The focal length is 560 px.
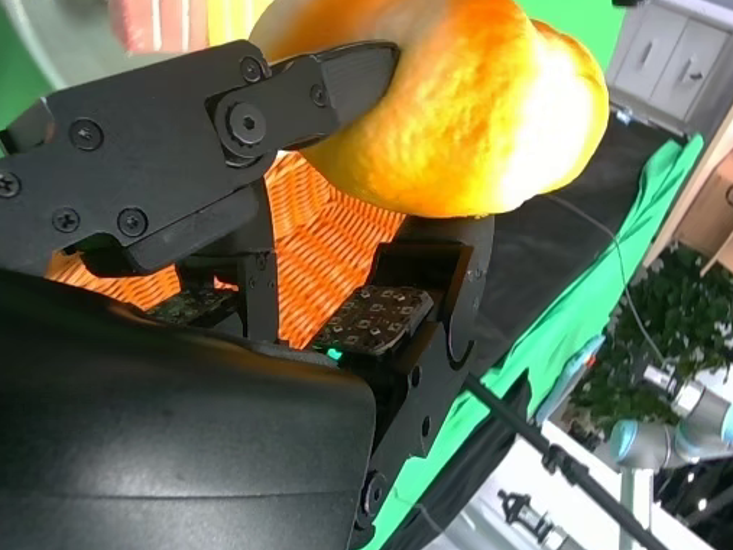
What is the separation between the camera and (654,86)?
85.05 inches

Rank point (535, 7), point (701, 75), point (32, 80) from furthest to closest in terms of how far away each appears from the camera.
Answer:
point (701, 75), point (535, 7), point (32, 80)

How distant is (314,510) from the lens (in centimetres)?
9.2

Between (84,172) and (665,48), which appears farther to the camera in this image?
(665,48)

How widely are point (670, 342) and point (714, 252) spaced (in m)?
2.504

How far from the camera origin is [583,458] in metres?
2.028

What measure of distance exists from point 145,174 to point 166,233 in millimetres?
11

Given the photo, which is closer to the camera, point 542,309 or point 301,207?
point 301,207

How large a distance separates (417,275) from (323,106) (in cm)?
6.2

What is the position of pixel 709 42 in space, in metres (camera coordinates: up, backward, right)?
(0.835, -1.939, 1.231)

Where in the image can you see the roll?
(456,91)

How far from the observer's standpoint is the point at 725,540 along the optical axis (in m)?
5.078

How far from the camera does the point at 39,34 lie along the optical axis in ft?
0.592

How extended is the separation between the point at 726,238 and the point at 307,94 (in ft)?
8.593

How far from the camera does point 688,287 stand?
185.66 inches

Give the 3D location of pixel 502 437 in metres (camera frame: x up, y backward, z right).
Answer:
(-0.369, -1.278, 0.309)

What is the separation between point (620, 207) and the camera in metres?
1.124

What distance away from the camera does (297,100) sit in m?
0.110
